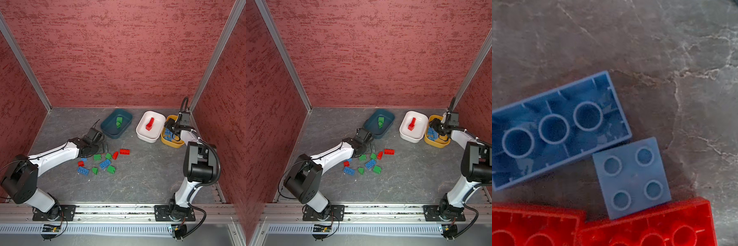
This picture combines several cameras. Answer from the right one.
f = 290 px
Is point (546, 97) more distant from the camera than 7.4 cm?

Yes.

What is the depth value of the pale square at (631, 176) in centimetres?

14.7

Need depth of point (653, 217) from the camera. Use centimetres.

14.3

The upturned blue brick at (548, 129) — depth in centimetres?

15.3

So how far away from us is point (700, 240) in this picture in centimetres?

13.8

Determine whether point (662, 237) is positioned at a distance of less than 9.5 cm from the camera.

No.

